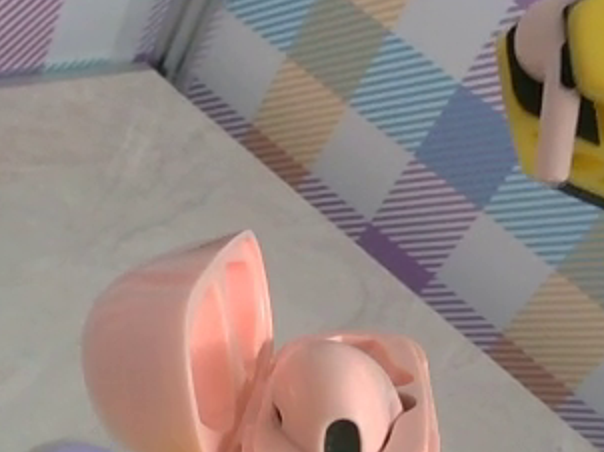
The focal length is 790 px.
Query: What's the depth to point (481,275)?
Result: 0.78 metres
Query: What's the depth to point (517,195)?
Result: 0.74 metres
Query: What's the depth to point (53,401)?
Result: 0.46 metres
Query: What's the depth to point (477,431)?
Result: 0.61 metres
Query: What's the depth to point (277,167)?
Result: 0.88 metres
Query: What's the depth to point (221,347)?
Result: 0.09 metres
